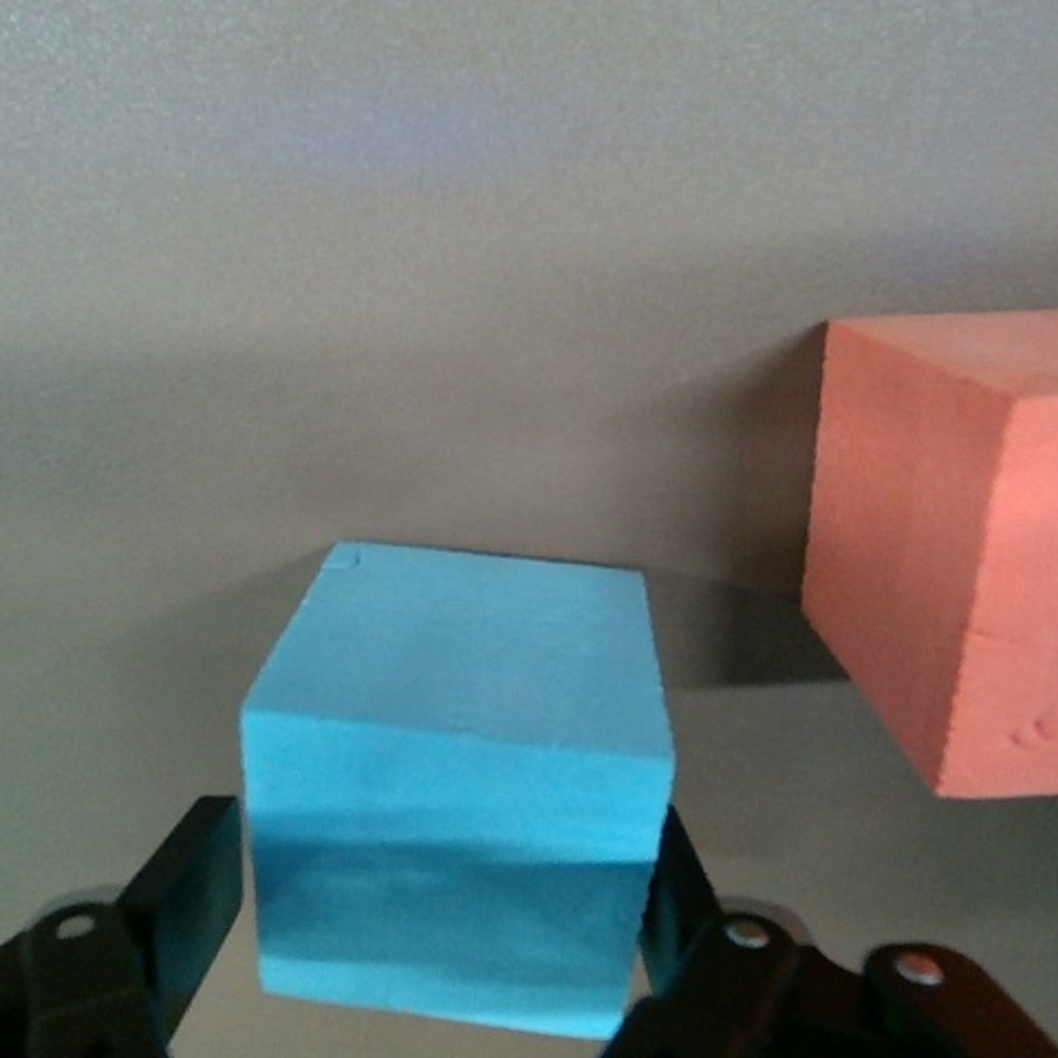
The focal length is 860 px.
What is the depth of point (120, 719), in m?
0.189
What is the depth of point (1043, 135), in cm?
13.7
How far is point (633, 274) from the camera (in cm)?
14.7
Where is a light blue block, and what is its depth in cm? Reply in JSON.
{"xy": [461, 706], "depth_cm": 12.3}
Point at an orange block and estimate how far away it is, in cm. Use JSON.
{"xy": [1012, 571], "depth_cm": 10.6}
